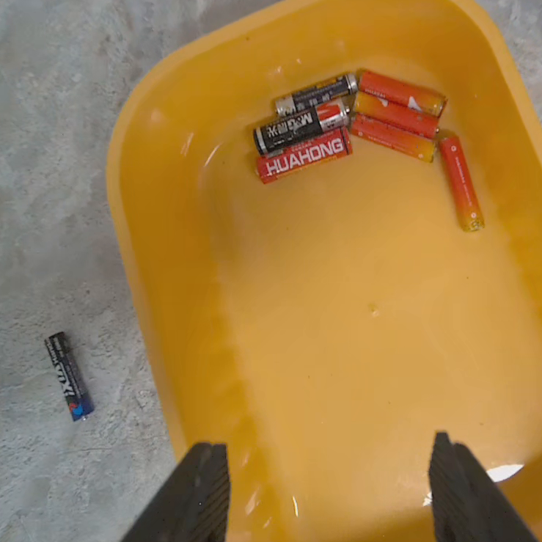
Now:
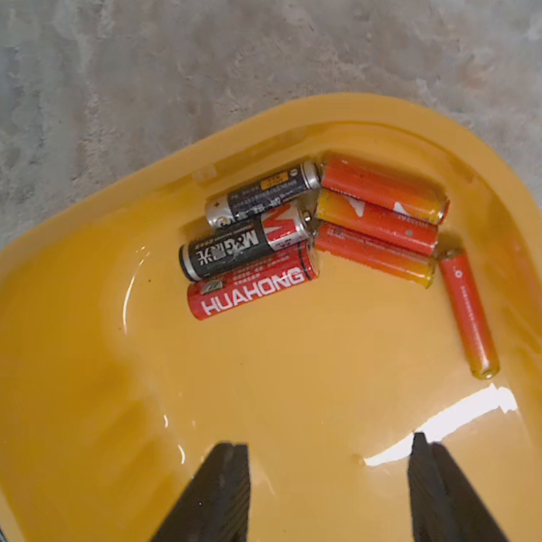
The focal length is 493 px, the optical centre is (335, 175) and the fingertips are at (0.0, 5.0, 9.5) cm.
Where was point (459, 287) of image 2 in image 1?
[454, 160]
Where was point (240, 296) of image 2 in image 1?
[295, 160]
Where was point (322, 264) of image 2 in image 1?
[354, 144]
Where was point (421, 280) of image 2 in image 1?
[424, 158]
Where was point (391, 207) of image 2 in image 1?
[406, 102]
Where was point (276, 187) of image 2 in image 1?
[327, 87]
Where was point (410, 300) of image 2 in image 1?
[417, 171]
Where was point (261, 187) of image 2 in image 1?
[316, 87]
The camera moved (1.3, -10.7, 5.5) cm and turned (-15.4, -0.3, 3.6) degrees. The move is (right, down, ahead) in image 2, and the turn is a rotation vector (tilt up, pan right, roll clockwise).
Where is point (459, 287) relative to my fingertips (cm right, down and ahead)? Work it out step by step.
In image 1: (454, 160)
Lens distortion: small
Without the rotation = (454, 160) rotated by (15.4, 0.3, -3.6) degrees = (457, 15)
Parallax in y = 15 - 287 = -272 px
Pixels from centre = 15 - 175 = -160 px
Depth = (focal length * move down - pixels from centre * move ahead) / parallax = (493 * (-10.7) - (-160) * 5.5) / (-272) = (-5275.1 - (-880)) / (-272) = -4395.1 / (-272) = 16.2 cm
Right of the camera ~ 4.1 cm
Down from the camera ~ 3.5 cm
From the fingertips = (right, down, depth) - fingertips = (4.1, 3.5, 16.2) - (0.0, 5.0, 9.5) = (4.1, -1.5, 6.7) cm
Between the fingers? no
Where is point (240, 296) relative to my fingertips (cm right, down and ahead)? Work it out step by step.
In image 1: (295, 160)
Lens distortion: small
Without the rotation = (295, 160) rotated by (15.4, 0.3, -3.6) degrees = (291, 26)
Parallax in y = 26 - 296 = -270 px
Pixels from centre = 26 - 175 = -149 px
Depth = (focal length * move down - pixels from centre * move ahead) / parallax = (493 * (-10.7) - (-149) * 5.5) / (-270) = (-5275.1 - (-819.5)) / (-270) = -4455.6 / (-270) = 16.5 cm
Right of the camera ~ -3.2 cm
Down from the camera ~ 3.8 cm
From the fingertips = (right, down, depth) - fingertips = (-3.2, 3.8, 16.5) - (0.0, 5.0, 9.5) = (-3.2, -1.2, 7.0) cm
Between the fingers? no
